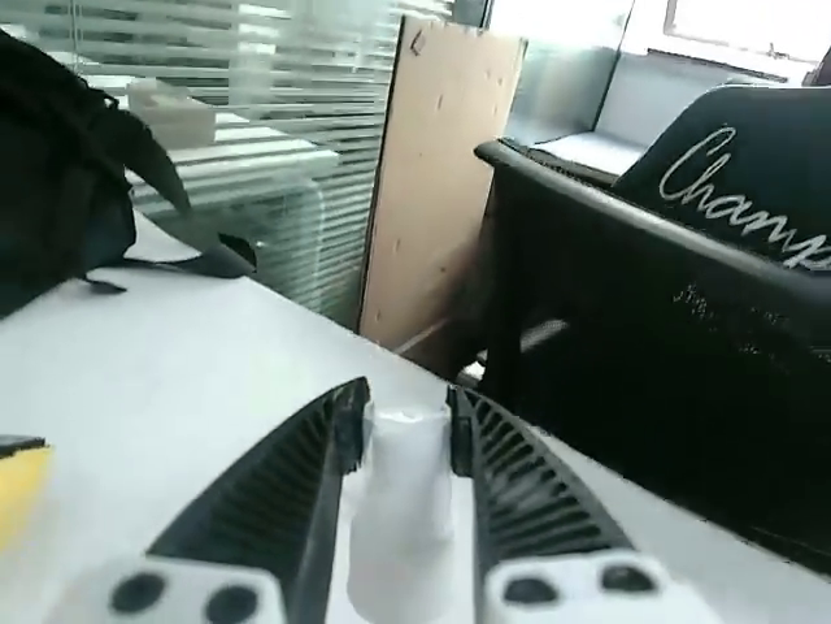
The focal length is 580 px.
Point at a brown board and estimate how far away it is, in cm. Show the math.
Pixel: (457, 72)
Edges: (407, 347), (465, 27)
Span in the image = √((465 - 407)² + (347 - 27)²) = 325 px
True span ≈ 53.3 cm
Distance from the camera = focal length · true span / span in the image = 580 · 53.3 / 325 = 95.1 cm
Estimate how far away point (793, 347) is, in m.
0.352
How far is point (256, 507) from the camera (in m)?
0.093
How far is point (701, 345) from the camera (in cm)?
40.9
